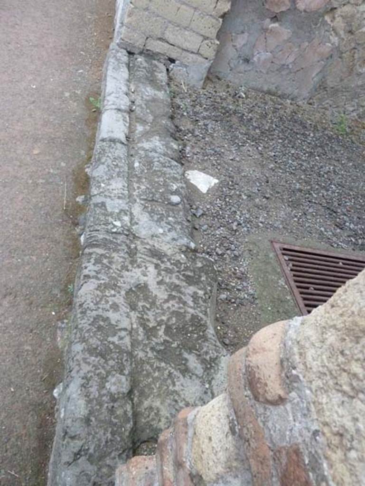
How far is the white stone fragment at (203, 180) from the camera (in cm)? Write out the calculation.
Opposite edges: (188, 170), (210, 189)
Physical span ~ 20.8 cm
Apparent span = sqrt((210 - 188)**2 + (189 - 170)**2) = 29 px
Focal length ~ 440 px
Distance from the camera = focal length * physical span / apparent span = 440 * 20.8 / 29 = 315.6 cm
